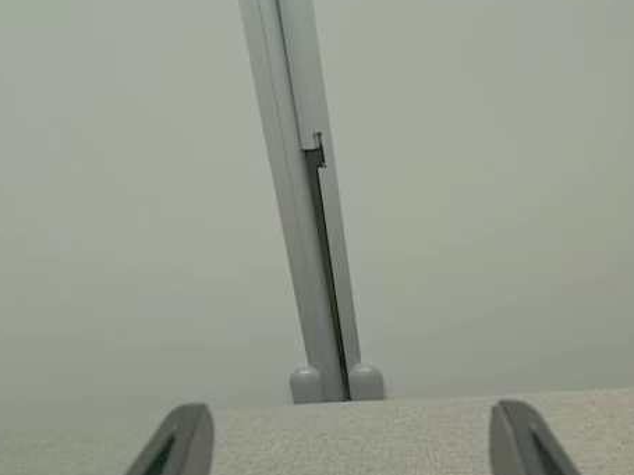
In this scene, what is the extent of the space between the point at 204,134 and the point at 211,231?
0.335 ft

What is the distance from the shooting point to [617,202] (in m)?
0.683

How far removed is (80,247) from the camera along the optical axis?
0.796 metres

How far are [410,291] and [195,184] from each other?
25.7 cm

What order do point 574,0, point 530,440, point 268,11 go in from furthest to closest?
point 268,11
point 574,0
point 530,440

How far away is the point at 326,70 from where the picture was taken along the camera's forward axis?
0.705m

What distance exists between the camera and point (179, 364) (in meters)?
0.815

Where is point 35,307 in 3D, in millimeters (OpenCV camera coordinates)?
(-335, 84, 824)

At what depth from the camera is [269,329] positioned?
0.786 m

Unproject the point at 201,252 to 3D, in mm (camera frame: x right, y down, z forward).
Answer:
(-128, 19, 776)

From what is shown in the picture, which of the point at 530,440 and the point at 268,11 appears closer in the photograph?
the point at 530,440

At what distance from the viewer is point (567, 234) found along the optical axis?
0.700 meters

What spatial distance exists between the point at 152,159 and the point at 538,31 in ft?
1.322

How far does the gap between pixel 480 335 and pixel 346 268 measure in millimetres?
164

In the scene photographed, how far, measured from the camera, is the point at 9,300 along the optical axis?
828 mm

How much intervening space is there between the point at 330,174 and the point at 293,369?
0.759 ft

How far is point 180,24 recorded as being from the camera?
720mm

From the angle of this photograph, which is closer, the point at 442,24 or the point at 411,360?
the point at 442,24

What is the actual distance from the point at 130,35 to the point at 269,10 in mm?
143

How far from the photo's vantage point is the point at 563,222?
697mm

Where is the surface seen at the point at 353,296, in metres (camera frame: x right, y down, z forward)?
(0.040, 0.065, 0.758)

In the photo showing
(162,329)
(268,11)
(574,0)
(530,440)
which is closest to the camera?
(530,440)
